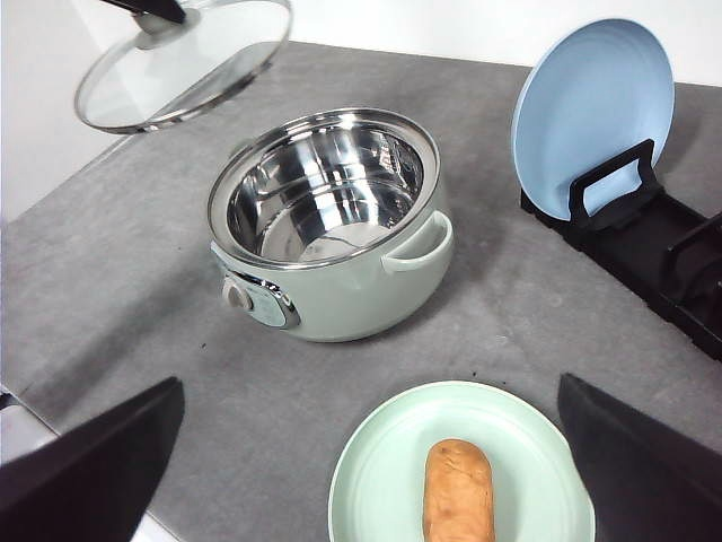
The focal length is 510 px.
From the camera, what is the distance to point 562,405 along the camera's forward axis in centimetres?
11.0

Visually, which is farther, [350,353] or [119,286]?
[119,286]

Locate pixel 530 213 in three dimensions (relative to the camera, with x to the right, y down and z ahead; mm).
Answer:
(188, -65, 601)

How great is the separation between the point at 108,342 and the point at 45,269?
0.207 metres

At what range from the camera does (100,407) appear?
549 millimetres

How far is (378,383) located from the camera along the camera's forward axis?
19.63 inches

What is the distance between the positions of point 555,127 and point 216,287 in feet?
1.409

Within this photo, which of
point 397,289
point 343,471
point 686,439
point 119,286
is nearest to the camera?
point 686,439

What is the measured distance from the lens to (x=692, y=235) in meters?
0.445

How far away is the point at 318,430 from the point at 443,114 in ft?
1.663

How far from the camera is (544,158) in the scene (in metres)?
0.538

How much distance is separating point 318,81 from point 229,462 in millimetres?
676

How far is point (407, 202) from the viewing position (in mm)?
567

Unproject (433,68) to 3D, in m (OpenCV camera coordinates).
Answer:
(0.106, -0.340, 0.864)

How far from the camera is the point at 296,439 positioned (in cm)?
47.9

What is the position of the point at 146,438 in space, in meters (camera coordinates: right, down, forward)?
(-0.041, 0.031, 0.093)

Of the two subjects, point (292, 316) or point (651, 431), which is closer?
point (651, 431)

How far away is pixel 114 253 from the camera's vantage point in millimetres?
714

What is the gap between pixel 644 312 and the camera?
490 millimetres

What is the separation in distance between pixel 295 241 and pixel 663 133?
1.393ft

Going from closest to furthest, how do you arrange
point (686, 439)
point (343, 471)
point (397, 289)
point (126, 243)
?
point (686, 439) → point (343, 471) → point (397, 289) → point (126, 243)

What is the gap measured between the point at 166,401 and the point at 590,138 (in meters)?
0.552
